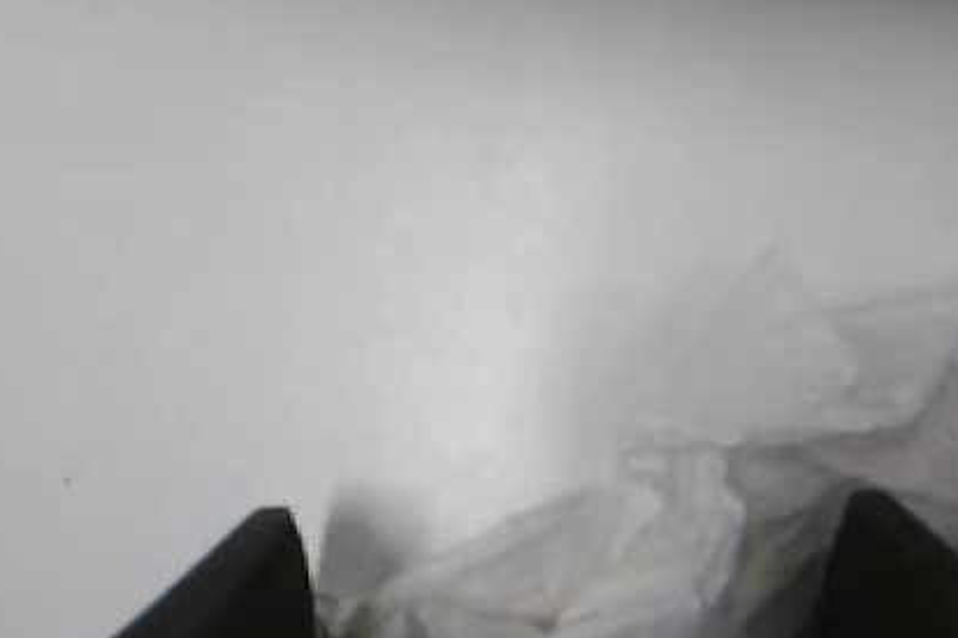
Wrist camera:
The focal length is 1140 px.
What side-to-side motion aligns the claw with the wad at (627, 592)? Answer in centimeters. right: 0.5
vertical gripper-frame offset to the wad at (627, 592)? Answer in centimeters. up: 0.6
